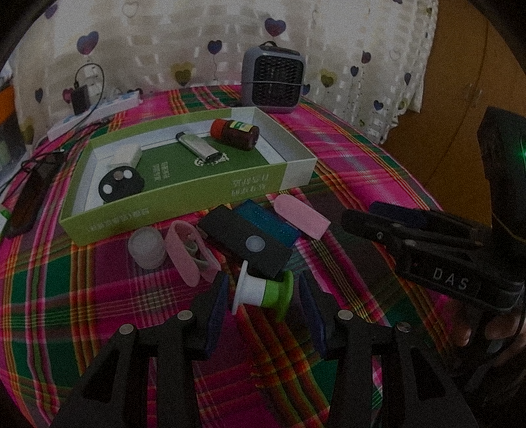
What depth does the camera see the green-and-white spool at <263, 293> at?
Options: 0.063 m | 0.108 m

0.108 m

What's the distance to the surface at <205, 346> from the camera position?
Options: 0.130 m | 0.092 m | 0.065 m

0.065 m

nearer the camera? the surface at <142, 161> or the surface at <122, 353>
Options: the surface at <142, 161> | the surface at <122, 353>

the surface at <122, 353>

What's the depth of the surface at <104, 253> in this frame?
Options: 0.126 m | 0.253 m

0.126 m

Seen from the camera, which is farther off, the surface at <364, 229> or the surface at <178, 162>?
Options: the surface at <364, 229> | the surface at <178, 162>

the surface at <178, 162>

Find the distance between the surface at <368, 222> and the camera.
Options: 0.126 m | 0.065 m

0.126 m

